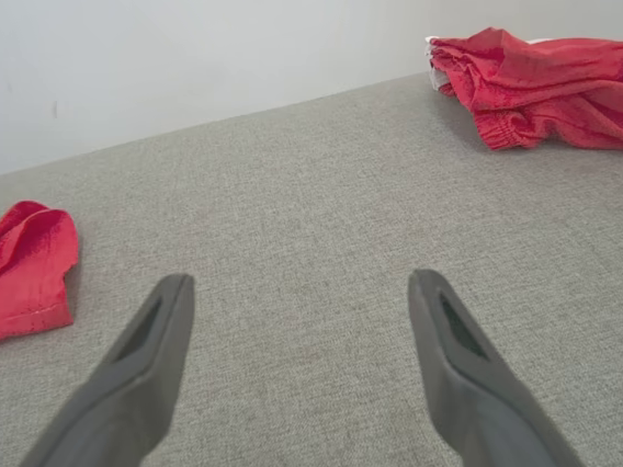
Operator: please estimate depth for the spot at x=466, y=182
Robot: 30.0 centimeters
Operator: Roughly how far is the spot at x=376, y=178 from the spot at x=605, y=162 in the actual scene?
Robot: 12.9 centimeters
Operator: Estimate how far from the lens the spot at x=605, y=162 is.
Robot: 30.1 centimeters
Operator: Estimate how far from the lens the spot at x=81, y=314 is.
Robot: 25.2 centimeters
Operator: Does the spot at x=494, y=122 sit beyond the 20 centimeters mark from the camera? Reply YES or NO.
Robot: YES
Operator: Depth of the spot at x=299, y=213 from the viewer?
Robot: 29.6 centimeters
